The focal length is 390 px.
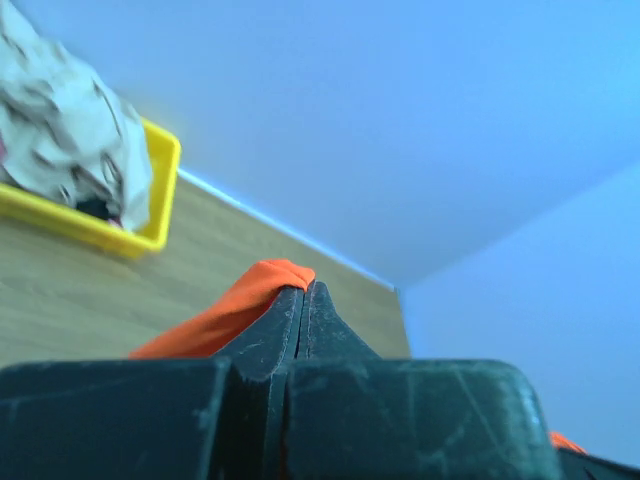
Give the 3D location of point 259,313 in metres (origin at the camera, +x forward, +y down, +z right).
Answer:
(0.132, 0.023, -0.021)

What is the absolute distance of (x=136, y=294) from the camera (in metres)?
0.552

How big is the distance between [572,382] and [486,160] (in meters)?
0.466

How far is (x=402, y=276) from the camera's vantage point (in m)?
1.080

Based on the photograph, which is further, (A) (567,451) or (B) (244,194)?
(B) (244,194)

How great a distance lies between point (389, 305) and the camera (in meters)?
1.052

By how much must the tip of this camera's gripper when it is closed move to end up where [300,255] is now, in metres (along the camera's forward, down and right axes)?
(0.728, 0.006, -0.044)

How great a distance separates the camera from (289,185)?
0.800 m

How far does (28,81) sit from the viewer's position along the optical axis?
0.440m

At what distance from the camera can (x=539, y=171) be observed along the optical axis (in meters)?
0.819

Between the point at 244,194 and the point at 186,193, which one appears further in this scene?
the point at 244,194

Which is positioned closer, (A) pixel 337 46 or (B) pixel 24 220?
(B) pixel 24 220

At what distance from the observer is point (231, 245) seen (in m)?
0.739

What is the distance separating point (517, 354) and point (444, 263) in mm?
293

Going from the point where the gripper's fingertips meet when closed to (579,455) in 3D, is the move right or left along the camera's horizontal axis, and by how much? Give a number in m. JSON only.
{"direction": "right", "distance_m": 0.229}

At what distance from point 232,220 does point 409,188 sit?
1.226 feet

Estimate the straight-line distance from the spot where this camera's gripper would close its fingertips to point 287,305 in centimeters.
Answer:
3.6

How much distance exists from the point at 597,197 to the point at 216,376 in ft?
3.353

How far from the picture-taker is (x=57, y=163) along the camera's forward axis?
455 millimetres

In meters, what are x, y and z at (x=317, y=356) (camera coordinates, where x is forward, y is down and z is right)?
(0.078, 0.022, -0.001)

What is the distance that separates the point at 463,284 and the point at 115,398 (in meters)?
1.049

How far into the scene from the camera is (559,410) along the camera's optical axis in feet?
2.457

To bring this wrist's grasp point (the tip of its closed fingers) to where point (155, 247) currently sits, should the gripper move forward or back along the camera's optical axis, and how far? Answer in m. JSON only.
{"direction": "forward", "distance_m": 0.393}

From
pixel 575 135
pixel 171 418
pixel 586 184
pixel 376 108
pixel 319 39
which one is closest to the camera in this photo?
pixel 171 418

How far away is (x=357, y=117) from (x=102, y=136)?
0.405m

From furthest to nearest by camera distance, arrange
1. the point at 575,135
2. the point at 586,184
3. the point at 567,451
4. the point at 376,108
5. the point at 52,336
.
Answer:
the point at 586,184, the point at 575,135, the point at 376,108, the point at 52,336, the point at 567,451

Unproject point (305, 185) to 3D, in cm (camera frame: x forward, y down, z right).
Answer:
(80.3, -12.3, -3.5)
